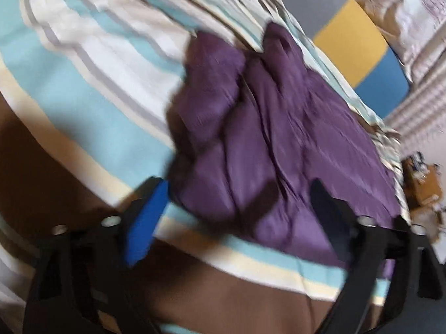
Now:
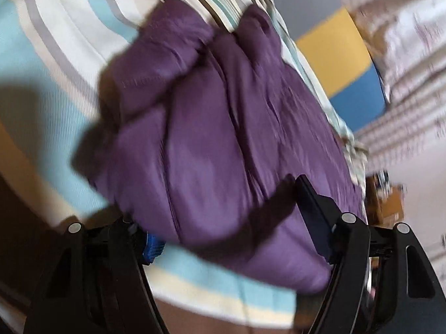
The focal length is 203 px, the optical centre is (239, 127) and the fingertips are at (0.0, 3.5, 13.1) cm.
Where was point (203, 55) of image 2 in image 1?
[241, 87]
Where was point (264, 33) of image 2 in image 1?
[286, 53]
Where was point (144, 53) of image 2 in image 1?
[199, 93]
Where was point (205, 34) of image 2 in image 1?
[239, 63]
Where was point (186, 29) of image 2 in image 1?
[223, 62]
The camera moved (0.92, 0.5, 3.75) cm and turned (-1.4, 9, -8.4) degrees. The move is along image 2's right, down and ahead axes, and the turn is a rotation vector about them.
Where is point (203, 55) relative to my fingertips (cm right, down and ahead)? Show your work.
Match in image 1: (241, 87)
Lens distortion: too large to triangulate
Depth by eye ≈ 14.5 cm
Right of the camera ≈ -2.7 cm
Down from the camera ≈ -5.4 cm
From the fingertips = (right, down, depth) - fingertips = (-2.7, -5.4, 14.5) - (0.0, 3.5, 13.1) = (-2.7, -8.9, 1.4) cm
If I closed now, would that point be between the fingertips? no
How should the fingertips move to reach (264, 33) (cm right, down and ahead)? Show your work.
Match in image 1: (286, 53)
Lens distortion: too large to triangulate
Depth by eye ≈ 17.0 cm
Right of the camera ≈ 2.3 cm
Down from the camera ≈ -8.6 cm
From the fingertips = (right, down, depth) - fingertips = (2.3, -8.6, 17.0) - (0.0, 3.5, 13.1) = (2.3, -12.1, 3.9) cm
If I closed now, would that point be between the fingertips? no
